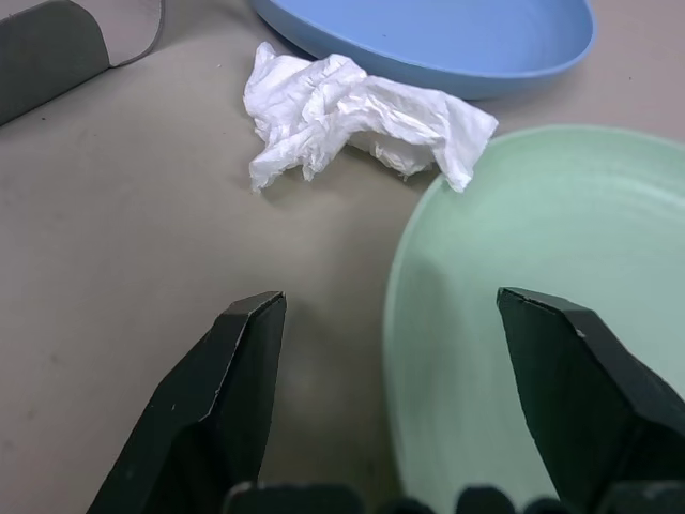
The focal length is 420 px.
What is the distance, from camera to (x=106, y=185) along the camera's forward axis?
0.419 feet

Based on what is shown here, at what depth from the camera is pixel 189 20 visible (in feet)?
0.567

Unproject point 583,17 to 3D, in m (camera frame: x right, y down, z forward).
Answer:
(0.118, -0.115, 0.199)

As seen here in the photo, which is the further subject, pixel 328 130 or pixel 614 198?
pixel 614 198

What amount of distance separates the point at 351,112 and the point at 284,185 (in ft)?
0.104

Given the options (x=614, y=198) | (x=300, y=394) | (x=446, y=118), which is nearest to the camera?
(x=300, y=394)

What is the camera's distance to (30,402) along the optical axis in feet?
0.303

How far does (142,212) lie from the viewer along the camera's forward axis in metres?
0.125

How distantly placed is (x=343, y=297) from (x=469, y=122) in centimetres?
6.7

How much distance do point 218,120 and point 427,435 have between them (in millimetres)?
122

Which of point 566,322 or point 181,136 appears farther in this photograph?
point 181,136

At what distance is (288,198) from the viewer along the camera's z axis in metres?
0.137

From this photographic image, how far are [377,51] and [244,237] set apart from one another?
0.268 feet

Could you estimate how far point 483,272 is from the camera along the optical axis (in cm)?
12.9

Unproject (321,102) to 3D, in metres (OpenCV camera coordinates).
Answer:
(-0.005, -0.050, 0.135)

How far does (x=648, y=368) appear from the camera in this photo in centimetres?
6.7

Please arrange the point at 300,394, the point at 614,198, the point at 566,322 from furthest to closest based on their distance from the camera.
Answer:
the point at 614,198 > the point at 300,394 > the point at 566,322

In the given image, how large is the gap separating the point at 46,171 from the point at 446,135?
0.122 metres

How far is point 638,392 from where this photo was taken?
62 millimetres

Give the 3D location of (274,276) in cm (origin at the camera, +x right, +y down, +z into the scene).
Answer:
(-1.8, 0.6, 12.1)

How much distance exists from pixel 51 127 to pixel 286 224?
0.083 m

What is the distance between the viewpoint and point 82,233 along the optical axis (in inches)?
4.64
